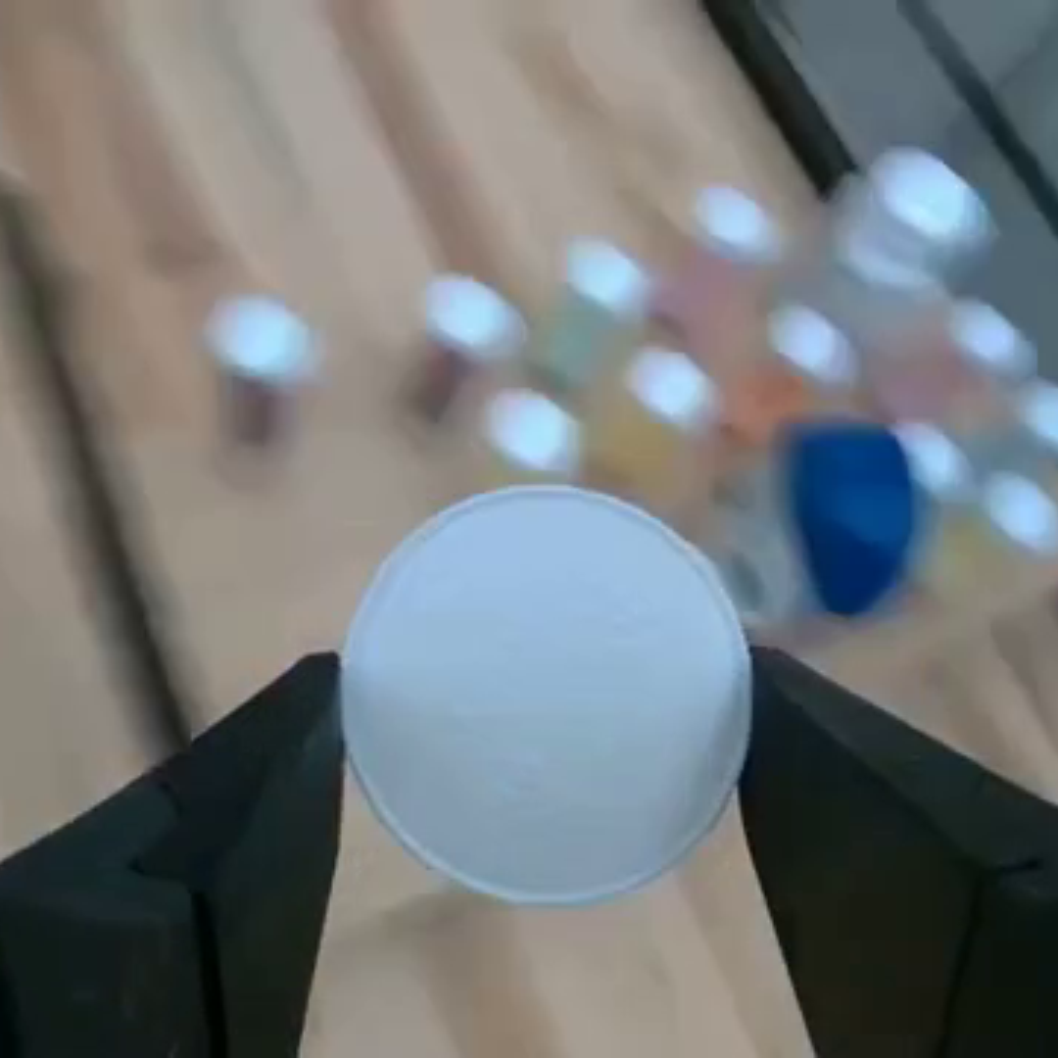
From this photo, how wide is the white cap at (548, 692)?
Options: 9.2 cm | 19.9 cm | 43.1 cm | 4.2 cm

4.2 cm

